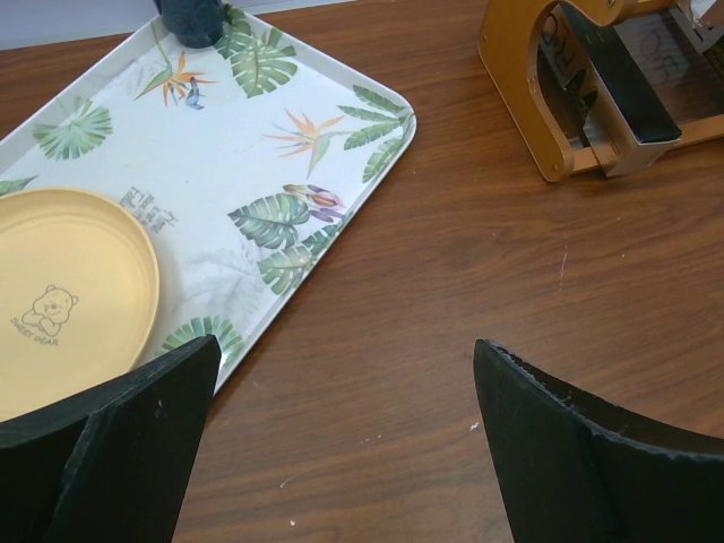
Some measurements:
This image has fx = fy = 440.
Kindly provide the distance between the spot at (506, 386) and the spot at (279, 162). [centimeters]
34.9 centimeters

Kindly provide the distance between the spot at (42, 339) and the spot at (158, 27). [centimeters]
33.6 centimeters

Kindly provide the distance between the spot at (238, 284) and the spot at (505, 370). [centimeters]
29.1 centimeters

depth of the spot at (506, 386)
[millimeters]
113 millimeters

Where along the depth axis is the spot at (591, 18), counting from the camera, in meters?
0.310 meters

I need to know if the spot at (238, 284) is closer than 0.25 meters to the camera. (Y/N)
N

